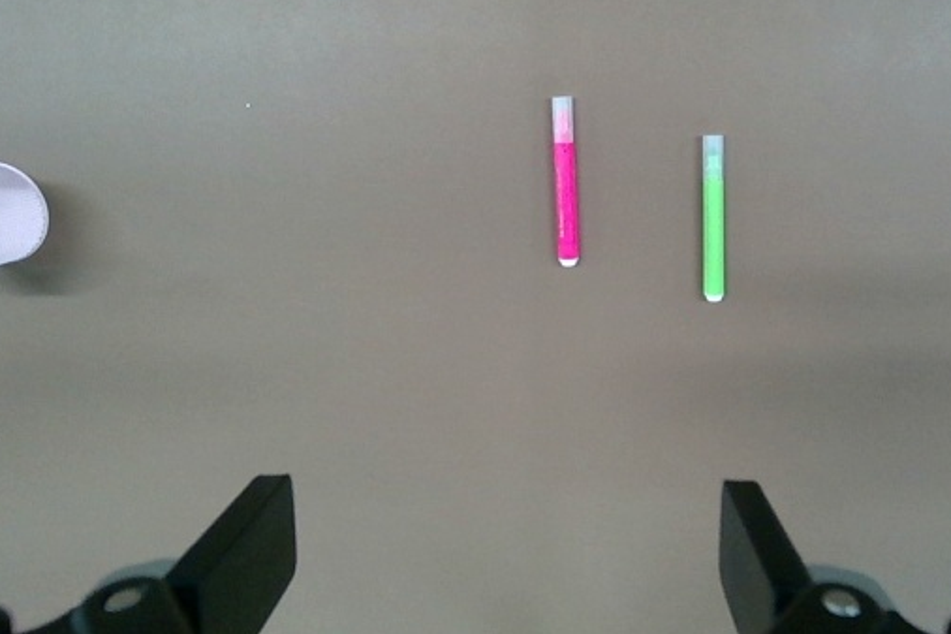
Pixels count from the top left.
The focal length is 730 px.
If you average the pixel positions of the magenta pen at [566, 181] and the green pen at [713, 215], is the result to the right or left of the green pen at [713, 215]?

Left

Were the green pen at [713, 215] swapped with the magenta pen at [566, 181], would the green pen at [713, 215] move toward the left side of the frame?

Yes

